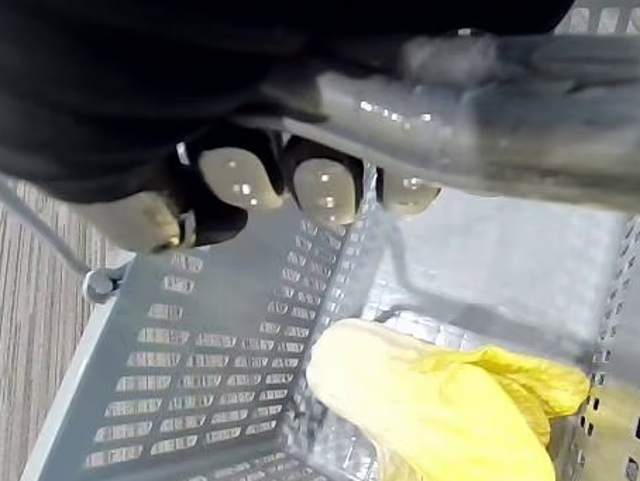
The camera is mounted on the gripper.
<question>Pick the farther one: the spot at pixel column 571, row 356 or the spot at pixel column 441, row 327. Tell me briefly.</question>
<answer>Probably the spot at pixel column 441, row 327.</answer>
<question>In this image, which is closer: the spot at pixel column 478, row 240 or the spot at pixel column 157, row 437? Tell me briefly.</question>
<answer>Should be the spot at pixel column 157, row 437.</answer>
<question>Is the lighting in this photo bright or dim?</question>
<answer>Bright, with some overexposed areas.</answer>
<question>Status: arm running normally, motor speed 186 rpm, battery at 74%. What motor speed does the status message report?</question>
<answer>The reported motor speed is 186 rpm.</answer>
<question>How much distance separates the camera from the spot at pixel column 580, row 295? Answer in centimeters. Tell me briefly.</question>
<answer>Approximately 31.5 cm.</answer>
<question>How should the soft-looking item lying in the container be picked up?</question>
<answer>Pinch it gently and lift.</answer>
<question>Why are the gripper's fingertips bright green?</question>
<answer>They aren't green; they're pale cream.</answer>
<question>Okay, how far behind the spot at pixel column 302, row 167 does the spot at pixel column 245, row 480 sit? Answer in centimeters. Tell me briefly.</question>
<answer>Just about 23.9 cm.</answer>
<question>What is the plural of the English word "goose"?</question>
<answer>The plural of "goose" is "geese".</answer>
